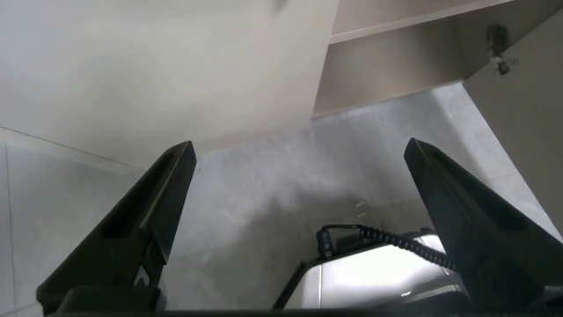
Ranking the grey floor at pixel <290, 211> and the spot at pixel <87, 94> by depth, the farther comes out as the grey floor at pixel <290, 211>.
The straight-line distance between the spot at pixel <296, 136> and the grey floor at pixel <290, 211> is 7 inches.
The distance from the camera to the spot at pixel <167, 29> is 9 inches.
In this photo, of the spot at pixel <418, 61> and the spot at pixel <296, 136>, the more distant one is the spot at pixel <296, 136>.
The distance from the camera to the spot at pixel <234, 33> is 11 inches.
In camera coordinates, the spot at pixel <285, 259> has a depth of 27 inches.
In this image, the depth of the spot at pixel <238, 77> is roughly 14 inches.
